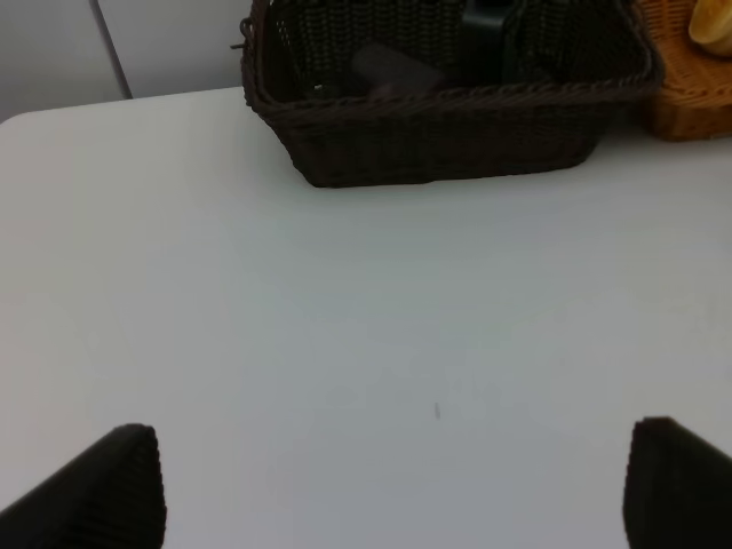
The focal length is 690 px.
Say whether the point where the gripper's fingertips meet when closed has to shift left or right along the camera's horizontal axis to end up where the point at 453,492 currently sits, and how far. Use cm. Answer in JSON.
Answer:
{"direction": "right", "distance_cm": 4.3}

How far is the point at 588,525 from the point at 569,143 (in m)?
0.289

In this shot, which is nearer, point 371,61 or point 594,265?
point 594,265

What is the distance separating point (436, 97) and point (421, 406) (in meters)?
0.211

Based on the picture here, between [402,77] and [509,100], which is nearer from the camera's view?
[509,100]

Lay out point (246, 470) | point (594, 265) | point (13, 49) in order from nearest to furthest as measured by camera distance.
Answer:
point (246, 470) < point (594, 265) < point (13, 49)

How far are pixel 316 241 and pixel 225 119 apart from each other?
179mm

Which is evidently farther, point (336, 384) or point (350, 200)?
point (350, 200)

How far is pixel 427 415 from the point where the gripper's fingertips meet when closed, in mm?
316

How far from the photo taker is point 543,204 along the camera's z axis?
0.557 m

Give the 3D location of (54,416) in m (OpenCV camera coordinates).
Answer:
(-0.199, 0.086, 0.438)

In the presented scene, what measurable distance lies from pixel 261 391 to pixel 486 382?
145mm

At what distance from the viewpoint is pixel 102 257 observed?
0.527m

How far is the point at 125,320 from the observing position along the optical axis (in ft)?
1.600

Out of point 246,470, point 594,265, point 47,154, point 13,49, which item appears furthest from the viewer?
point 13,49

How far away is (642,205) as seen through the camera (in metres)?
0.556

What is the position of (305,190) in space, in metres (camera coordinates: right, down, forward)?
(-0.055, -0.073, 0.572)

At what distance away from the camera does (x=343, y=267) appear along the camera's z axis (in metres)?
0.517

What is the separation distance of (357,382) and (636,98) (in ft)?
0.909

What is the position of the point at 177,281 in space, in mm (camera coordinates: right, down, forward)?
(-143, 2, 510)

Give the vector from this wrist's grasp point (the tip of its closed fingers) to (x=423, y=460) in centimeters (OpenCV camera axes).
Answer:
(2.7, 7.8, 29.0)

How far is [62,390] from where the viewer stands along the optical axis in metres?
0.450

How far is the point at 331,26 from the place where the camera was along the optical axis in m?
0.664

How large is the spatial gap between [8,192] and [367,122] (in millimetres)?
308

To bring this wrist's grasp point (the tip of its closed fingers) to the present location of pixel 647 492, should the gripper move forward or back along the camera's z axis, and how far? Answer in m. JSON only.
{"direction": "back", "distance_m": 0.020}

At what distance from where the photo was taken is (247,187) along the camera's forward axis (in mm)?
576

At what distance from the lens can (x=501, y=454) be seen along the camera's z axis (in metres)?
0.415
